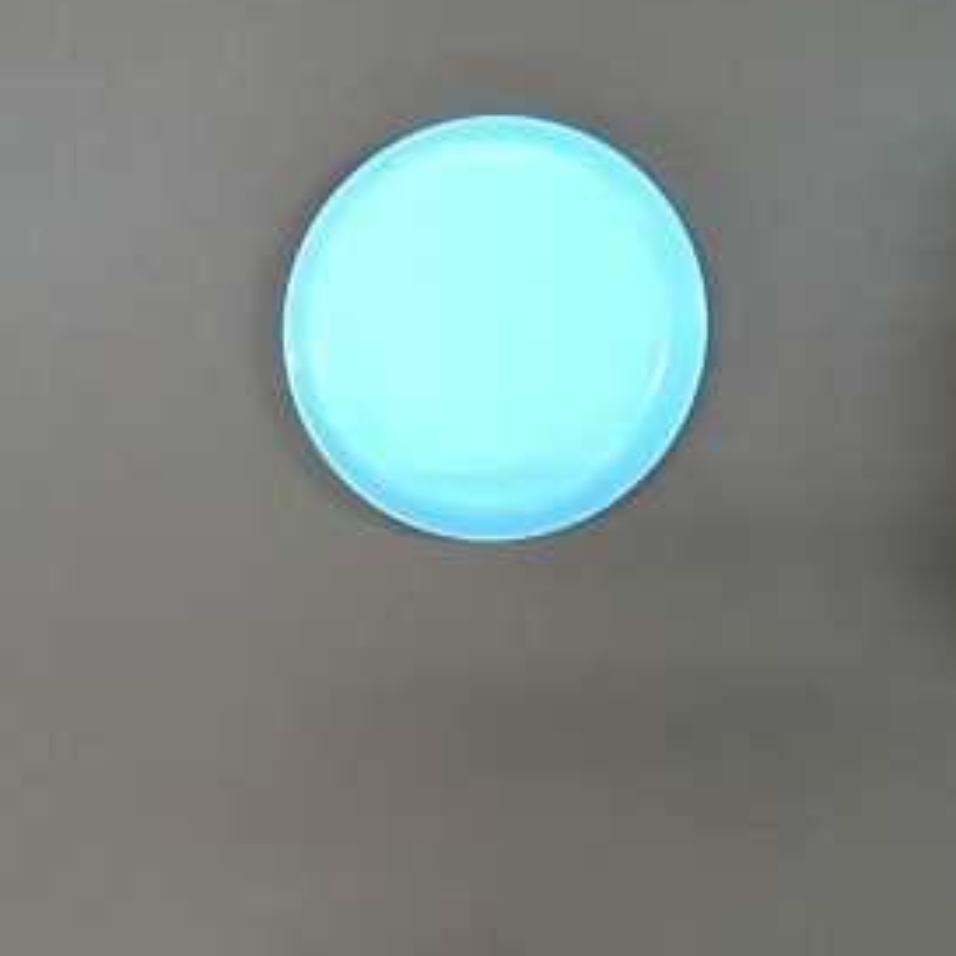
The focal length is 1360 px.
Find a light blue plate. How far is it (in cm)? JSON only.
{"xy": [495, 323], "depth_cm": 61.1}
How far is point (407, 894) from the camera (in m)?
0.657
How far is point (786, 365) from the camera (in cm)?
61.4
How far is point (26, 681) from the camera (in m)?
0.650
